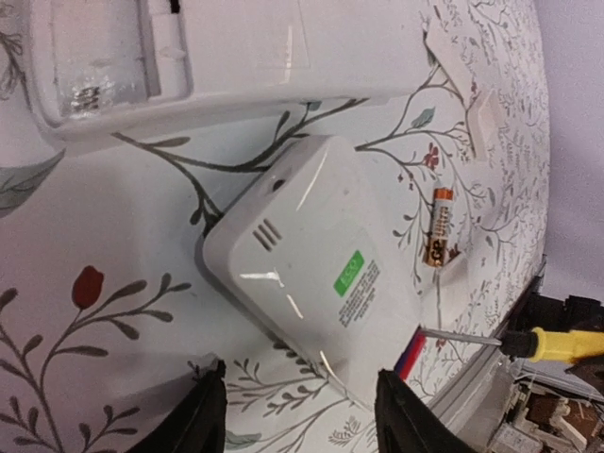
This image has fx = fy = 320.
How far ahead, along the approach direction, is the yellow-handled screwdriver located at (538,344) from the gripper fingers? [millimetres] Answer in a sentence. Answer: Ignoring sideways offset, the yellow-handled screwdriver located at (538,344) is ahead of the fingertips along the tool axis by 24 millimetres.
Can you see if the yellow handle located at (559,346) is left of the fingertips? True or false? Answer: false
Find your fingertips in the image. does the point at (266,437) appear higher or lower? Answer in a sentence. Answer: In the image, the point at (266,437) appears lower than the fingertips.
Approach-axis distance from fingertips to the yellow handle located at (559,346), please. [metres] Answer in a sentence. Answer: Looking down the gripper's axis, the fingertips are behind the yellow handle located at (559,346) by 0.02 metres.
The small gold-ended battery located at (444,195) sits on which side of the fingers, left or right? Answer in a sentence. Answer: With the gripper as reference, the small gold-ended battery located at (444,195) sits to the right.
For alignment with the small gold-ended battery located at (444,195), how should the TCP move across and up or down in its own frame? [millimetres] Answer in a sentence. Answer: The in-plane displacement from the gripper axis to the small gold-ended battery located at (444,195) amounts to 77 millimetres right and 31 millimetres up.
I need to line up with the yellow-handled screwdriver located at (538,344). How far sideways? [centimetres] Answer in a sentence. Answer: Compared with the fingertips, the yellow-handled screwdriver located at (538,344) sits off to the side by 12 centimetres right.
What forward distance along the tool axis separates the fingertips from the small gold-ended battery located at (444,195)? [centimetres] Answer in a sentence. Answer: The fingertips would draw level with the small gold-ended battery located at (444,195) after a forward move of 9 centimetres.
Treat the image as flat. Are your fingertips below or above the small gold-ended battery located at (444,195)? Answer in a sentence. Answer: The fingertips appear below the small gold-ended battery located at (444,195) in the image.
